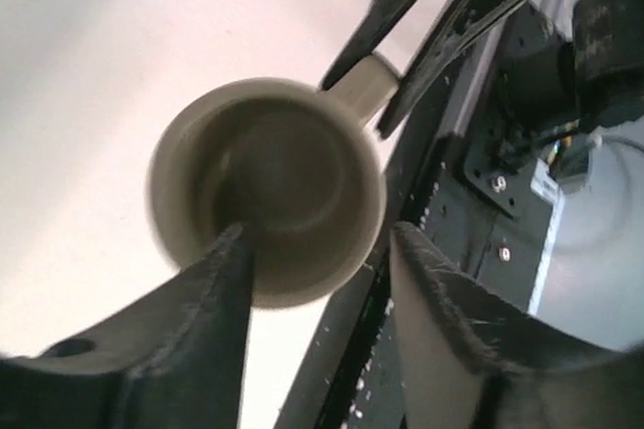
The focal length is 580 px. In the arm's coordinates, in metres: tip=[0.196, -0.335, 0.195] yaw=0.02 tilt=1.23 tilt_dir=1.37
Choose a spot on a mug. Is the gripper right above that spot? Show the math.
Mug: pixel (264, 163)
Where the gripper would land: (139, 287)
Gap right in the image ≈ -0.001 m
Gap up in the image ≈ 0.028 m
Image right, in the arm's axes = (cos(yaw), sin(yaw)) = (cos(0.02), sin(0.02)) = (1.000, 0.020)
Image up, in the arm's axes = (-sin(yaw), cos(yaw)) = (-0.020, 1.000)
Move = gap right × image right + gap up × image up = -0.001 × (1.000, 0.020) + 0.028 × (-0.020, 1.000) = (-0.002, 0.028) m
Goal = tip + move = (0.196, -0.335) + (-0.002, 0.028) = (0.194, -0.307) m
Length of the move = √((-0.002)² + 0.028²) = 0.028 m
Lined up (within 0.02 m)? 0.028 ≥ 0.02, so no
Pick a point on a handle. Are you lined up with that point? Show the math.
Handle: pixel (363, 89)
Where the gripper would land: (139, 287)
Gap right in the image ≈ 0.013 m
Gap up in the image ≈ 0.044 m
Image right, in the arm's axes = (cos(yaw), sin(yaw)) = (cos(0.02), sin(0.02)) = (1.000, 0.020)
Image up, in the arm's axes = (-sin(yaw), cos(yaw)) = (-0.020, 1.000)
Move = gap right × image right + gap up × image up = 0.013 × (1.000, 0.020) + 0.044 × (-0.020, 1.000) = (0.012, 0.044) m
Goal = tip + move = (0.196, -0.335) + (0.012, 0.044) = (0.208, -0.291) m
Length of the move = √(0.012² + 0.044²) = 0.046 m
Lined up (within 0.02 m)? 0.046 ≥ 0.02, so no
